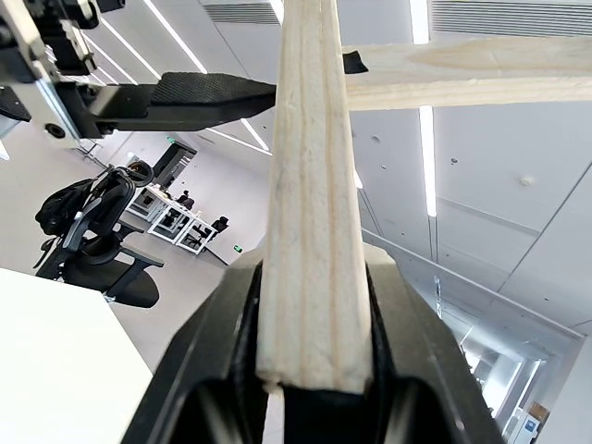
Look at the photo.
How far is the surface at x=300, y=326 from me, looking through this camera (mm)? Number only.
62

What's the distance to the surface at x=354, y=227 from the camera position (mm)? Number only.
71

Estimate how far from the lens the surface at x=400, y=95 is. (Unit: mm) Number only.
137

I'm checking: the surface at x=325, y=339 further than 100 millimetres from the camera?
No.

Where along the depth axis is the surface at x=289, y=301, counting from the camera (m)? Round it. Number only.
0.06

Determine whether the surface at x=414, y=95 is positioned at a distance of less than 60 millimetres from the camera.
No.

